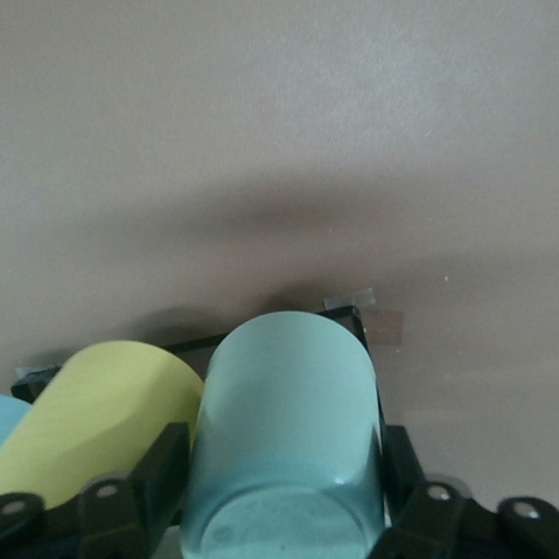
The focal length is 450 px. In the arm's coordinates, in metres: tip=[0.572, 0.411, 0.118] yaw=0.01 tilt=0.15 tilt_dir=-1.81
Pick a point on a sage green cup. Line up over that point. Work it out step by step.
Sage green cup: pixel (283, 407)
Spot straight below the gripper: (289, 445)
Error right in the picture ≈ 0.000 m
Error up in the picture ≈ 0.023 m
Picture right, in the arm's axes = (cos(yaw), sin(yaw)) = (cos(0.01), sin(0.01)) = (1.000, 0.010)
Picture up, in the arm's axes = (-sin(yaw), cos(yaw)) = (-0.010, 1.000)
Move = error right × picture right + error up × picture up = 0.000 × (1.000, 0.010) + 0.023 × (-0.010, 1.000) = (0.000, 0.023) m
Goal = tip + move = (0.572, 0.411) + (0.000, 0.023) = (0.572, 0.434) m
Length of the move = √(0.000² + 0.023²) = 0.023 m
Lined up already (within 0.02 m)? 0.023 ≥ 0.02, so no
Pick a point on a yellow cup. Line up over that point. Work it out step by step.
Yellow cup: pixel (107, 407)
Spot straight below the gripper: (289, 445)
Error right in the picture ≈ -0.068 m
Error up in the picture ≈ 0.012 m
Picture right, in the arm's axes = (cos(yaw), sin(yaw)) = (cos(0.01), sin(0.01)) = (1.000, 0.010)
Picture up, in the arm's axes = (-sin(yaw), cos(yaw)) = (-0.010, 1.000)
Move = error right × picture right + error up × picture up = -0.068 × (1.000, 0.010) + 0.012 × (-0.010, 1.000) = (-0.068, 0.011) m
Goal = tip + move = (0.572, 0.411) + (-0.068, 0.011) = (0.504, 0.422) m
Length of the move = √((-0.068)² + 0.011²) = 0.069 m
Lined up already (within 0.02 m)? 0.069 ≥ 0.02, so no
